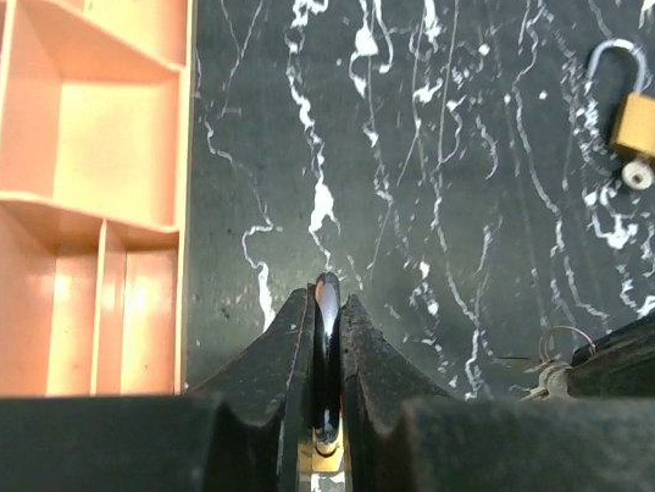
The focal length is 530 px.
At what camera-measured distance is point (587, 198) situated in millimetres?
332

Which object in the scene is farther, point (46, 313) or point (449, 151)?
point (449, 151)

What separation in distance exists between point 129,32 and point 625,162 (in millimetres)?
317

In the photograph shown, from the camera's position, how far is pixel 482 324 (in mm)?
300

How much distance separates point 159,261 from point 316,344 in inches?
6.31

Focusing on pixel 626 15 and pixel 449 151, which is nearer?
pixel 449 151

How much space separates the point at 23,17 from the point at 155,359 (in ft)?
0.501

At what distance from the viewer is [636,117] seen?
1.092 feet

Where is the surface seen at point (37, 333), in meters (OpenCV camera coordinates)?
(-0.123, 0.037, 0.225)

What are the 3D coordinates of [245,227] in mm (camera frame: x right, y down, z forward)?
(-44, -10, 286)

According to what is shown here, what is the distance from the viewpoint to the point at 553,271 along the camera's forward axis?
31.6 centimetres

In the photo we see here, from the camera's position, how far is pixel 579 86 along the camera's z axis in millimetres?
349

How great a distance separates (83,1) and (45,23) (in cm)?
8.9

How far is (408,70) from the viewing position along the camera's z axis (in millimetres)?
326

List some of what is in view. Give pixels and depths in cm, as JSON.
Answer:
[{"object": "orange tray", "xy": [96, 127], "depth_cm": 25.6}]

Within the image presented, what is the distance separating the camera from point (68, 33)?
0.221 metres

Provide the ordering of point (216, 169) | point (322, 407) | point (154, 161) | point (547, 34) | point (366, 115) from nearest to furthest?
point (322, 407), point (154, 161), point (216, 169), point (366, 115), point (547, 34)

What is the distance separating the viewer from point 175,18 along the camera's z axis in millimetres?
299
